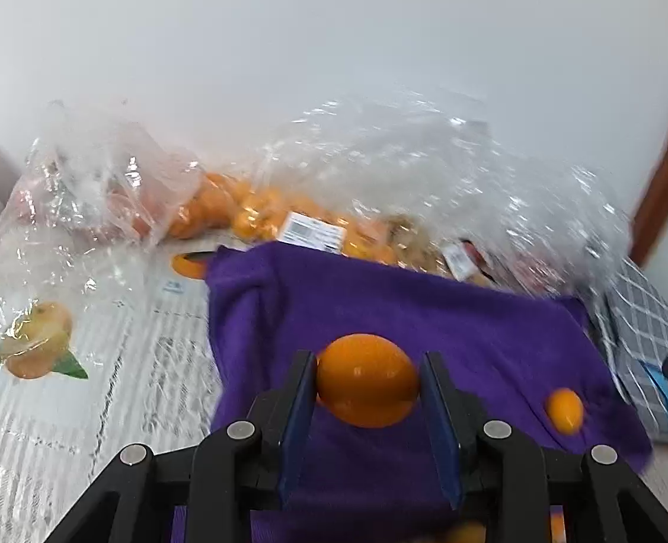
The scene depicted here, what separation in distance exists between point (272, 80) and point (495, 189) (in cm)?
28.7

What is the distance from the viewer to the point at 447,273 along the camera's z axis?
14.06 inches

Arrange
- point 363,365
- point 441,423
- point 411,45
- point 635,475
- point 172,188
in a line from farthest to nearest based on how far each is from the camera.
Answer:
1. point 411,45
2. point 172,188
3. point 363,365
4. point 441,423
5. point 635,475

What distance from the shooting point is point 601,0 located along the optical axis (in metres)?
0.314

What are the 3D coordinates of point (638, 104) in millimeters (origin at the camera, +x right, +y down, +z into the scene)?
(522, -294, 417)

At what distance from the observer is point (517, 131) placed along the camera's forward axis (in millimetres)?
436

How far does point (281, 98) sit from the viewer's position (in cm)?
37.4

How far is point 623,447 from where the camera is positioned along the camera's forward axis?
21.5cm

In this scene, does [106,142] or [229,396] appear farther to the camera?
[106,142]

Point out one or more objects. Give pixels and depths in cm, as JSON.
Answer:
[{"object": "orange", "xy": [366, 379], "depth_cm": 10.7}, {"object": "purple towel", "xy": [433, 319], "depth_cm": 32.4}]

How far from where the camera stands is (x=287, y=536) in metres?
0.137

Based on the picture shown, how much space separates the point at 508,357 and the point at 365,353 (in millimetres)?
252

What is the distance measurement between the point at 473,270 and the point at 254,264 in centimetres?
23.7

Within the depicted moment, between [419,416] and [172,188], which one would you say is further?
[172,188]

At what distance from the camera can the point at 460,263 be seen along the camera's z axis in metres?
0.369

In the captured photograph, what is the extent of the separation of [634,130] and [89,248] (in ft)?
2.570

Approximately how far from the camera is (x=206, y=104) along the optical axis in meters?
0.362

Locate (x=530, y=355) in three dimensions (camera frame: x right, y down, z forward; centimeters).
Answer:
(19.3, 8.4, 31.7)
